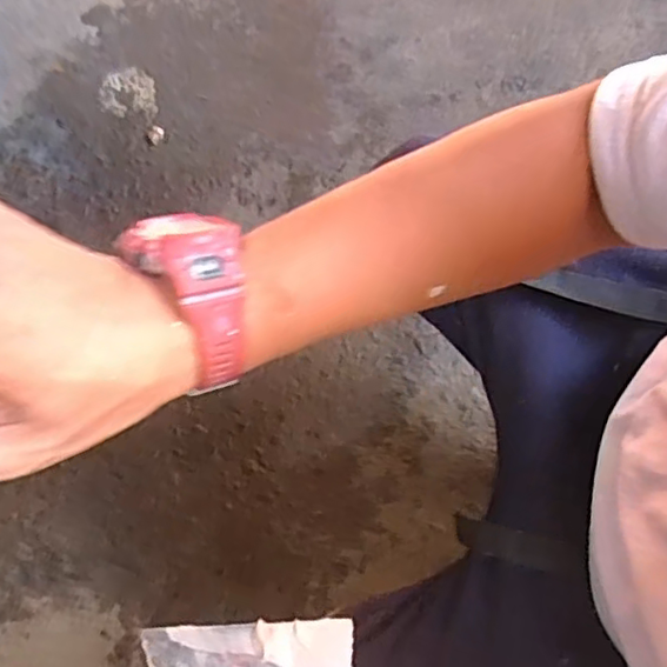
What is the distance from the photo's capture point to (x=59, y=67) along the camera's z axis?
118.1cm

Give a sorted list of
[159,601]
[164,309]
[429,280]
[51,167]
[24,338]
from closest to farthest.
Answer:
[24,338], [164,309], [429,280], [159,601], [51,167]

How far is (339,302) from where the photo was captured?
0.343 meters

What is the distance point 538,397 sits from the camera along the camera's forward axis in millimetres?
584

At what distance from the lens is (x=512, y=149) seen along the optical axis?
1.083 feet

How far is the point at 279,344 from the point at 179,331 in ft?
0.158

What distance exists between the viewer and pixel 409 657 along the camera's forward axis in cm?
52.0

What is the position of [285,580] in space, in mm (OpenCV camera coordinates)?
(-54, 306, 892)

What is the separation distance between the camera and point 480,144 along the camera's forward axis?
332mm

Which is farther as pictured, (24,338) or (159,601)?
(159,601)

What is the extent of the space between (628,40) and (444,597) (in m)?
0.890

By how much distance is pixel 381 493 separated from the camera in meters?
0.901

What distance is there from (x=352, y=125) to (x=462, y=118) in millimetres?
170

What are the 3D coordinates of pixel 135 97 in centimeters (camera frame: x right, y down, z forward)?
(-29.9, -36.9, 114.0)

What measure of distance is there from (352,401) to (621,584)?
1.734 ft

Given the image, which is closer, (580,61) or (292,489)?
(292,489)

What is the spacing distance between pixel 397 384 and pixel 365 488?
0.143 meters

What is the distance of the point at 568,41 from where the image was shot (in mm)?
1058

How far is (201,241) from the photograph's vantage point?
1.058 ft

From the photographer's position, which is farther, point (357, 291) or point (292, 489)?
point (292, 489)

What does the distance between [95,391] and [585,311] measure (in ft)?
1.331

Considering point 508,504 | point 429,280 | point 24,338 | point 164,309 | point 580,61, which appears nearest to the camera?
point 24,338

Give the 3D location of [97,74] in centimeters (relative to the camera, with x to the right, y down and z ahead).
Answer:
(-36.1, -40.6, 115.3)
